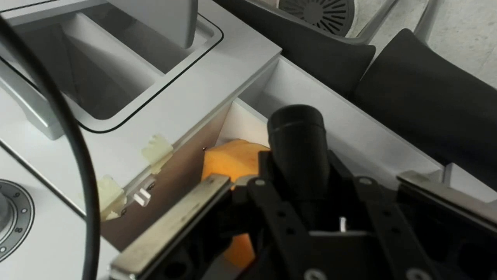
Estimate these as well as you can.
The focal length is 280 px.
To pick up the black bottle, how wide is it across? about 0.028m
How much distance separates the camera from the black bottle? about 0.145m
